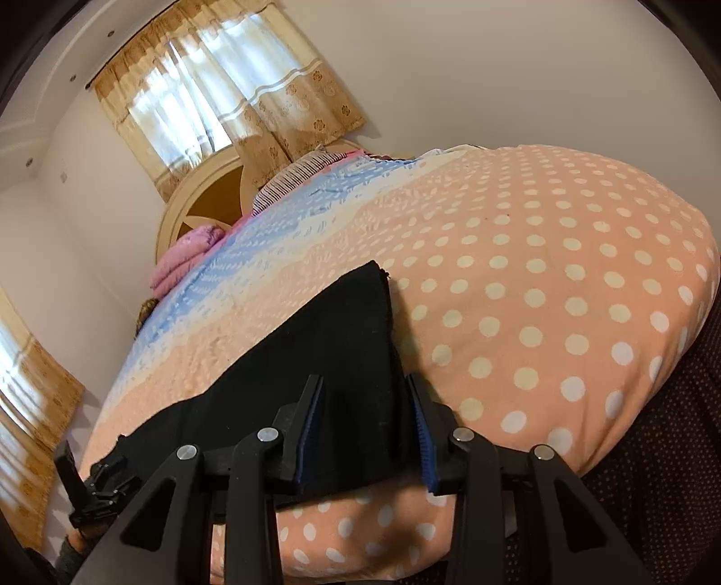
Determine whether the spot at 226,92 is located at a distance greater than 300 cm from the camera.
no
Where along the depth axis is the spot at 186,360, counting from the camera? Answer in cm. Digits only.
43.4
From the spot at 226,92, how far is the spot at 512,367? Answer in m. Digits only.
2.131
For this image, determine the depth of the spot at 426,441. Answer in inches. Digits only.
3.0
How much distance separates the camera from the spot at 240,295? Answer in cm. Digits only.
52.9
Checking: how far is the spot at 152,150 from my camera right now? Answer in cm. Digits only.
135.2
